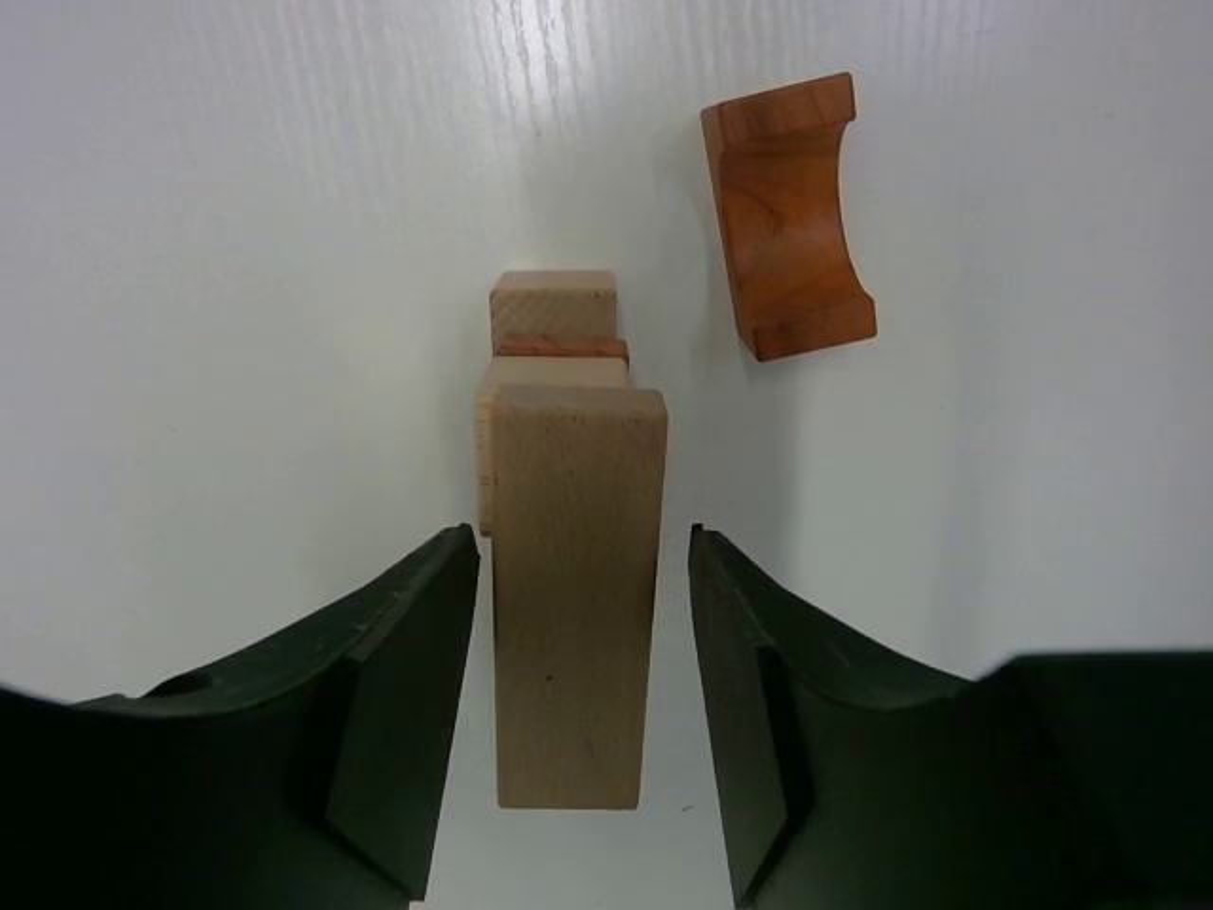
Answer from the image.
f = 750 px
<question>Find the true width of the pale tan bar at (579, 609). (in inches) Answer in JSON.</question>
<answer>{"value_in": 1}</answer>
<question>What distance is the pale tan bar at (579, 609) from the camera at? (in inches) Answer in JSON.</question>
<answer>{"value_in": 5}</answer>
